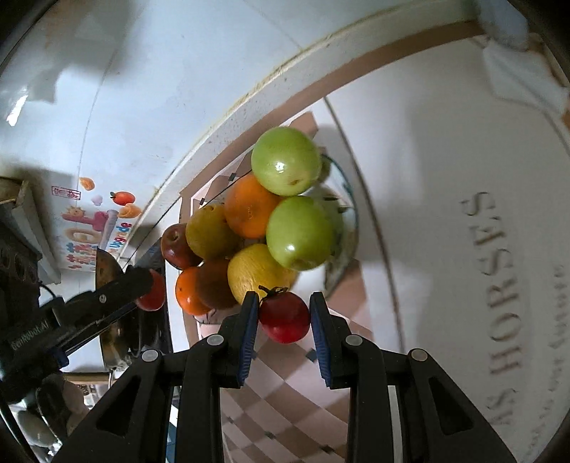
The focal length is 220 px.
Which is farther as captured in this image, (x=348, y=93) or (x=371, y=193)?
(x=348, y=93)

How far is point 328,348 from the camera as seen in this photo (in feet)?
0.235

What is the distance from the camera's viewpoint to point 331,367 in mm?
63

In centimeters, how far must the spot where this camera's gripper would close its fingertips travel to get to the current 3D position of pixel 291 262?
3.4

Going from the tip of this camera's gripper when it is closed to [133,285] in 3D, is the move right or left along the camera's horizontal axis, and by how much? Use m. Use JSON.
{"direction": "left", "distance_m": 0.099}

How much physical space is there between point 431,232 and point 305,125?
18.0 cm

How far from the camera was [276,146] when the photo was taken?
0.147m

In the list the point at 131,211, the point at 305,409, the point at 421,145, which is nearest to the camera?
the point at 421,145

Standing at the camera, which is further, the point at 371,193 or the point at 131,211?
the point at 131,211

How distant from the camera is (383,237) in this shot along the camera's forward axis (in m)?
0.163

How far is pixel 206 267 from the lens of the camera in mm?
218

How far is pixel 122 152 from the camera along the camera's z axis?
27.3cm

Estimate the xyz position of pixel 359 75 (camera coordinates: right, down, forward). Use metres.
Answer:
(0.088, -0.191, 0.188)

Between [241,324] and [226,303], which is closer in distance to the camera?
[241,324]

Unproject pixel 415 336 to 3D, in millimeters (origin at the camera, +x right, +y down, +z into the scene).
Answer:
(100, 71, 134)

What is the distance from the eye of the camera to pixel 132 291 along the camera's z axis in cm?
11.5

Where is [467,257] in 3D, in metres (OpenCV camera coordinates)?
(0.133, 0.011, 0.117)

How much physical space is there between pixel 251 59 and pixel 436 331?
0.330 meters

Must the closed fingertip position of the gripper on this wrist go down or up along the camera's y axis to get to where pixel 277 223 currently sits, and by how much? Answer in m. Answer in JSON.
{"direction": "up", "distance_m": 0.050}

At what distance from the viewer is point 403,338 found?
0.139m

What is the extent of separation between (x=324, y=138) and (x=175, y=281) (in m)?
0.359

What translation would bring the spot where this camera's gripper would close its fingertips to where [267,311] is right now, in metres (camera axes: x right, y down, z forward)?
(-0.009, 0.000, -0.020)

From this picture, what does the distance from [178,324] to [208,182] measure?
26.7 centimetres

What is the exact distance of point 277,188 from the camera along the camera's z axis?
0.522 ft

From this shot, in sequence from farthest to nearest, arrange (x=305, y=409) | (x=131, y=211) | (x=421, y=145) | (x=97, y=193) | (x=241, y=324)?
(x=131, y=211)
(x=97, y=193)
(x=305, y=409)
(x=421, y=145)
(x=241, y=324)

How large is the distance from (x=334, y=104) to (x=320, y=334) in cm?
23.3

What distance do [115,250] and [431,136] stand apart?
2.957 ft
